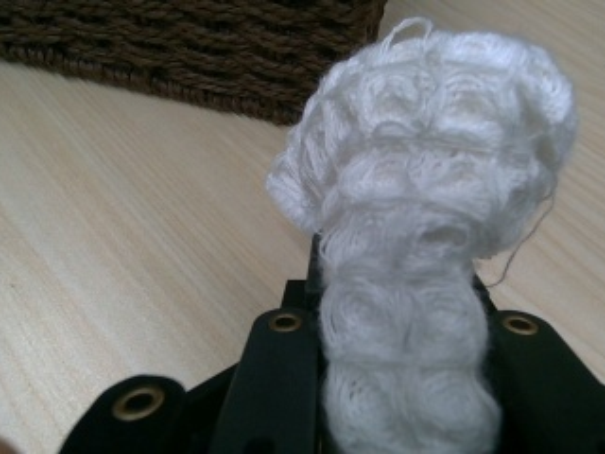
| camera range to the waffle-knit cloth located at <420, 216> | 6.9 cm |
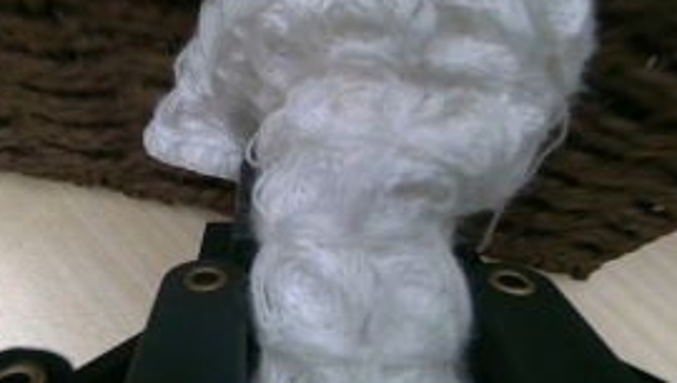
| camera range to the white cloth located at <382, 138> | 6.7 cm |
